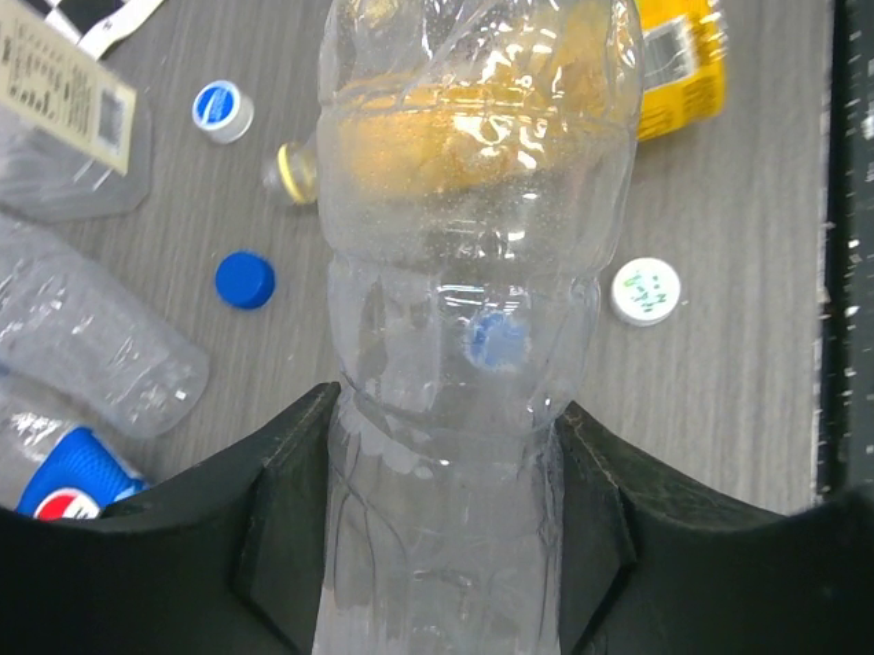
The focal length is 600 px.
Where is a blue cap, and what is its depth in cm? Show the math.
Location: (246, 278)
Endpoints: (215, 280), (274, 280)
Size in pixels = 274 - 215 = 59 px
True size ~ 3.2 cm
Depth = focal length * true size / size in pixels = 600 * 3.2 / 59 = 32.5 cm
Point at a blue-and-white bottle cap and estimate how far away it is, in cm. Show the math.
Location: (221, 109)
Endpoints: (201, 90), (244, 133)
Size in pixels = sqrt((244 - 201)**2 + (133 - 90)**2) = 61 px
True size ~ 3.3 cm
Depth = focal length * true size / size in pixels = 600 * 3.3 / 61 = 32.5 cm
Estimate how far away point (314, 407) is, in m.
0.13
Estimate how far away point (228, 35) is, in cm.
35.8
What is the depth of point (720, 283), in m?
0.28
